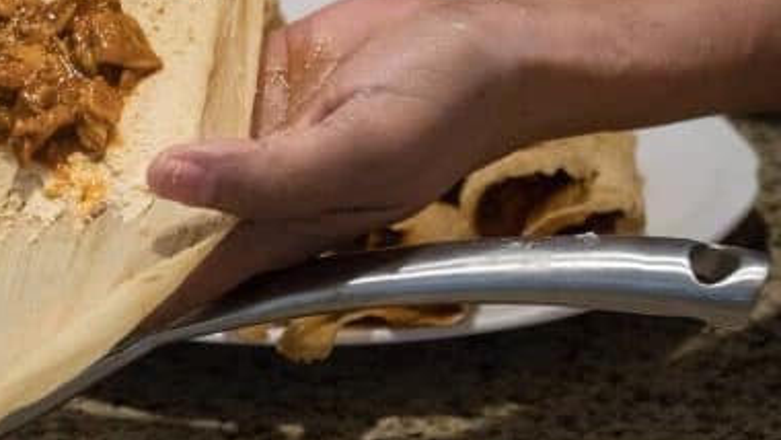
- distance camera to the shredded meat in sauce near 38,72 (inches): 38.4
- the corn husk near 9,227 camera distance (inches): 37.1
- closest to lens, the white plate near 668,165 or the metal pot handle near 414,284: metal pot handle
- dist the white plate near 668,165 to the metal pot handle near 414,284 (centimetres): 26.7
